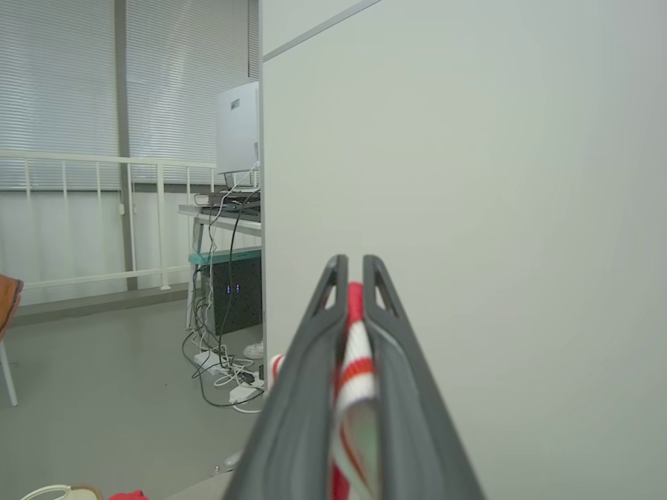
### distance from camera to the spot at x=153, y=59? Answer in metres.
2.21

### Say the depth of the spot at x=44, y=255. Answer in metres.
2.15

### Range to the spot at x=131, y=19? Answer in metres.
2.11

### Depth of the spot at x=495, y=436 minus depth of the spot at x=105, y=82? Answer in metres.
-1.71

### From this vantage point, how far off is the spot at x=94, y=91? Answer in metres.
2.13

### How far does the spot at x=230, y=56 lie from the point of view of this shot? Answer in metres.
2.39

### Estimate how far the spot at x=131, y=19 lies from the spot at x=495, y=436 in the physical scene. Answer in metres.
2.77

